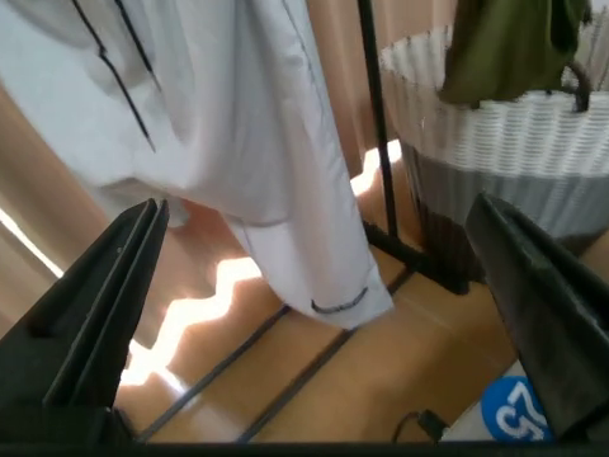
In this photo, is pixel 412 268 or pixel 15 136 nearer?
pixel 15 136

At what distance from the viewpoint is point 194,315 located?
0.988m

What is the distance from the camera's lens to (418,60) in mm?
765

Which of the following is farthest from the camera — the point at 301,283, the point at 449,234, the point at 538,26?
the point at 449,234

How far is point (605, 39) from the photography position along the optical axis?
0.704 metres

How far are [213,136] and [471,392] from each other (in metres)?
0.687

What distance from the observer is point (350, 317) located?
621 mm

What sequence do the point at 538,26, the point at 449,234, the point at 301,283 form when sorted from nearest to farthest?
the point at 538,26
the point at 301,283
the point at 449,234

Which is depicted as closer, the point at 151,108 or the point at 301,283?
the point at 151,108

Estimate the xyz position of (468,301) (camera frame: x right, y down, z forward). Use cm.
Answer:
(35.8, 15.8, 91.0)

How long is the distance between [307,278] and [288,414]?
0.371 metres

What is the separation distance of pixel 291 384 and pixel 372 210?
480mm

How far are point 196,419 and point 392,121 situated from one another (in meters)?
0.724

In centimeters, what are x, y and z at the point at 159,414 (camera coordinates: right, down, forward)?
(-30.2, 38.8, 84.4)

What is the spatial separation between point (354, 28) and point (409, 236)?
0.498 meters

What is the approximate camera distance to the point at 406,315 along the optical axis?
35.98 inches

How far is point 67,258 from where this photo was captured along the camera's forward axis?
676mm

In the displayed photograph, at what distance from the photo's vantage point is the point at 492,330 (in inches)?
33.74

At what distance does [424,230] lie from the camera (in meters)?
0.957

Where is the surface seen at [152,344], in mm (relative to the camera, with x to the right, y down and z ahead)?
(-351, 269, 941)

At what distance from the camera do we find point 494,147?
67.4cm

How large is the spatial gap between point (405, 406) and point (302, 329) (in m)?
0.268

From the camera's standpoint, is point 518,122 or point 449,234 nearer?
point 518,122
